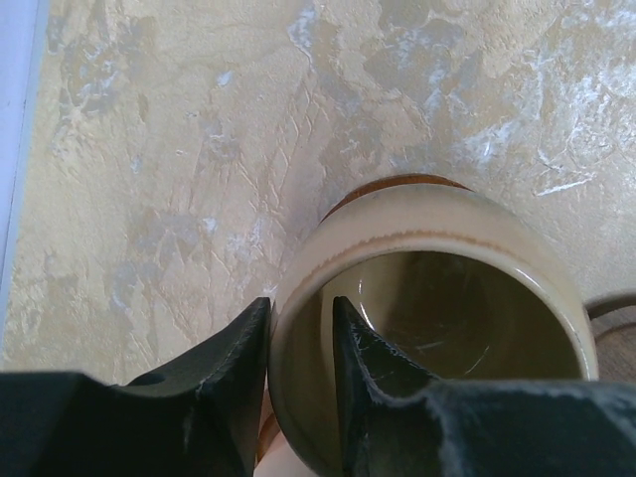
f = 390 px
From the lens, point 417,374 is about 7.5 cm away.
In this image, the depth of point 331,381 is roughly 14.1 cm.
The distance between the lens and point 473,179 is 18.0 cm.
